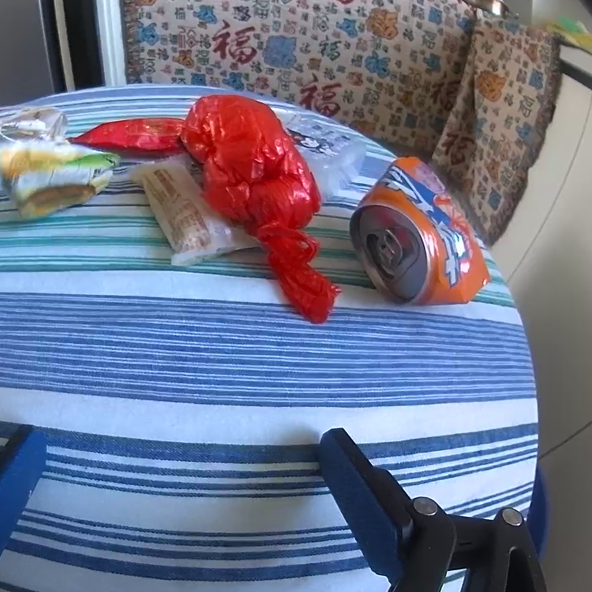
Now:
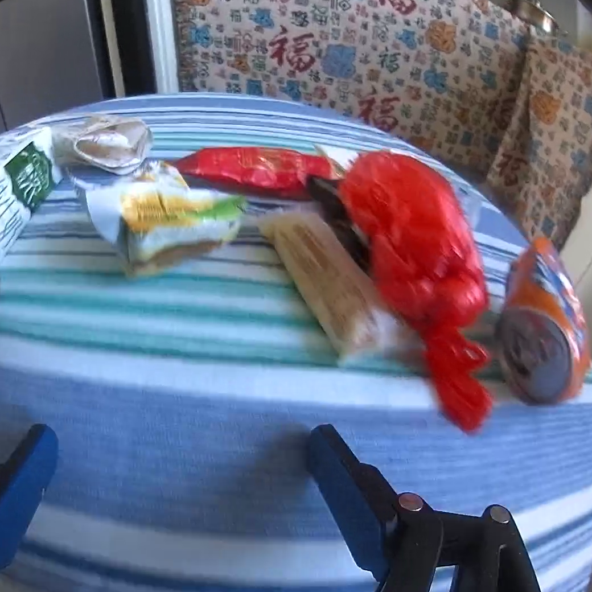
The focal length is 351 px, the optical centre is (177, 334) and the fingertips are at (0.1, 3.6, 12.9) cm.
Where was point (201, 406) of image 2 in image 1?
[57, 301]
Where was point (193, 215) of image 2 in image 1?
[57, 163]
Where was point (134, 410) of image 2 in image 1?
[8, 307]
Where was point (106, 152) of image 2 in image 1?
[26, 135]
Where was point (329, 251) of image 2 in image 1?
[176, 182]
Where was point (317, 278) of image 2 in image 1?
[166, 204]
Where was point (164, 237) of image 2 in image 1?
[34, 181]
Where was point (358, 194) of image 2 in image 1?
[191, 130]
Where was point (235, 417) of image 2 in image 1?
[83, 306]
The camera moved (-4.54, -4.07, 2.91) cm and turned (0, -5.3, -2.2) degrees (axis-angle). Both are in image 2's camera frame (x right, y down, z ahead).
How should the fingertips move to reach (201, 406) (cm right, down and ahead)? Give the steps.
Match in image 1: (57, 301)
Lens distortion: small
Without the rotation = (57, 301) rotated by (0, 5.3, 2.2) degrees = (94, 298)
Parallax in y = 298 − 406 = -108 px
Pixels from centre = 298 − 334 = -36 px
Depth = (focal length × move down − pixels from centre × move ahead) ÷ parallax = (351 × (-4.07) − (-36) × 2.91) ÷ (-108) = (-1428.57 − (-104.76)) ÷ (-108) = -1323.81 ÷ (-108) = 12.3 cm
Right of the camera = (x − centre x) × depth ÷ focal length = (201 − 177) × 12.3 ÷ 351 = 0.8 cm
Down from the camera = (y − centre y) × depth ÷ focal length = (406 − 334) × 12.3 ÷ 351 = 2.5 cm
From the fingertips = (right, down, depth) − fingertips = (0.8, 2.5, 12.3) − (0.1, 3.6, 12.9) = (0.7, -1.1, -0.6) cm
Would the fingertips close on that exact spot? maybe
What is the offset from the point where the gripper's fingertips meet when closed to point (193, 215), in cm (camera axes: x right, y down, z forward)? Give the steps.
Match in image 1: (57, 163)
Lens distortion: too large to triangulate
Depth by eye ≈ 13.4 cm
Right of the camera ≈ 0.6 cm
Down from the camera ≈ -4.7 cm
From the fingertips = (right, down, depth) − fingertips = (0.6, -4.7, 13.4) − (0.1, 3.6, 12.9) = (0.5, -8.3, 0.5) cm
Would the fingertips close on that exact spot? no
